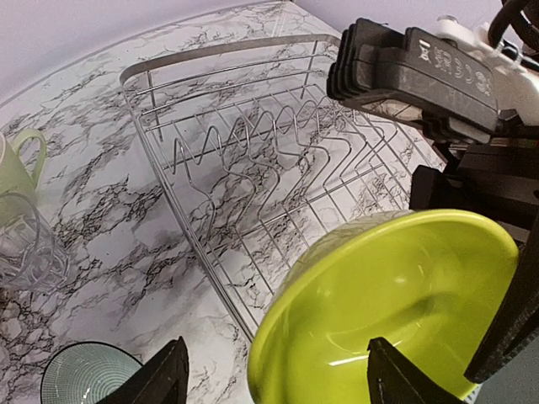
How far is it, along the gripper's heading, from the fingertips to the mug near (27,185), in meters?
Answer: 0.168 meters
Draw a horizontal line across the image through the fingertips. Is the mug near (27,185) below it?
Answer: nope
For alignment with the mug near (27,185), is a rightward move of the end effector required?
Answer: nope
